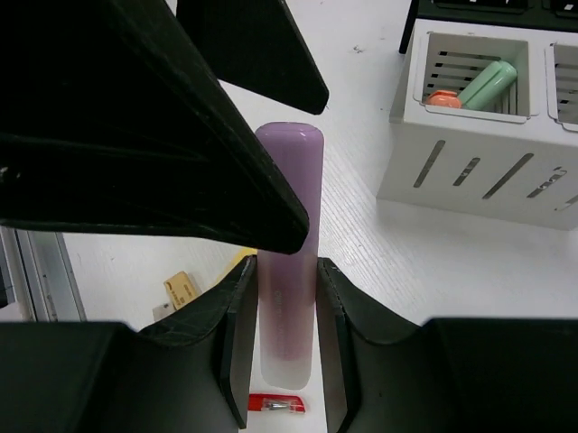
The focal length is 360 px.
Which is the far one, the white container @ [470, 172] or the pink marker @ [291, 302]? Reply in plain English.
I'd go with the white container.
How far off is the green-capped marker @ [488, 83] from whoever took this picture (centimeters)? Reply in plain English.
28.5 cm, roughly.
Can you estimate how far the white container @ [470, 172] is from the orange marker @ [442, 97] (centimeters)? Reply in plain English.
About 7.1 cm.
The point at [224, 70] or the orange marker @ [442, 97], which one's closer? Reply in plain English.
That's the point at [224, 70].
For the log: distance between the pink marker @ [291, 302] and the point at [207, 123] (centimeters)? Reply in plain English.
Around 8.5 cm, point to point.
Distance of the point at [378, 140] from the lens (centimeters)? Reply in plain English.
39.7 cm from the camera.
